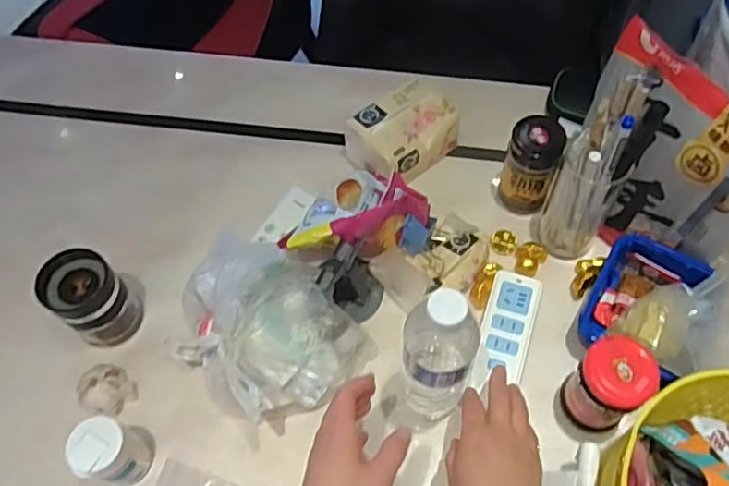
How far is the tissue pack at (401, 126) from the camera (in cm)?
77.0
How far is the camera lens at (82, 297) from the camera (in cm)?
66.5
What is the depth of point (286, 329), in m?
0.61
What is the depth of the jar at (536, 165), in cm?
73.5
